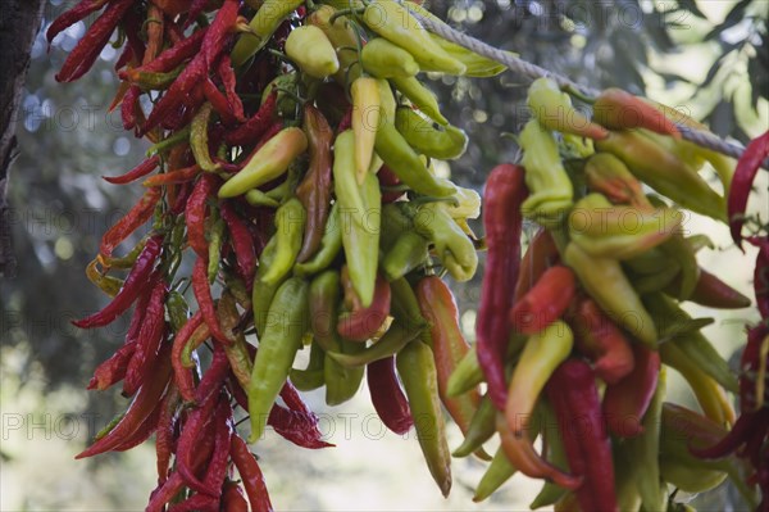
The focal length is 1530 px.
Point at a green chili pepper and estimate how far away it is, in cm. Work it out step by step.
Pixel: (358, 218)
Edges: (346, 131), (369, 304)
Apparent span = sqrt((369 - 346)^2 + (304 - 131)^2) = 175 px
Real span: about 11.1 cm
Distance from the camera = focal length * real span / apparent span = 1530 * 11.1 / 175 = 97.0 cm
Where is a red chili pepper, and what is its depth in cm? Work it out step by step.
Pixel: (499, 275)
Edges: (494, 403), (506, 164)
Apparent span = sqrt((506 - 494)^2 + (403 - 164)^2) = 239 px
Real span: about 14.3 cm
Distance from the camera = focal length * real span / apparent span = 1530 * 14.3 / 239 = 91.5 cm
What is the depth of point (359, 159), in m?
0.992
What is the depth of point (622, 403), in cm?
89.6
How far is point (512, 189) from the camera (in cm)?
92.2
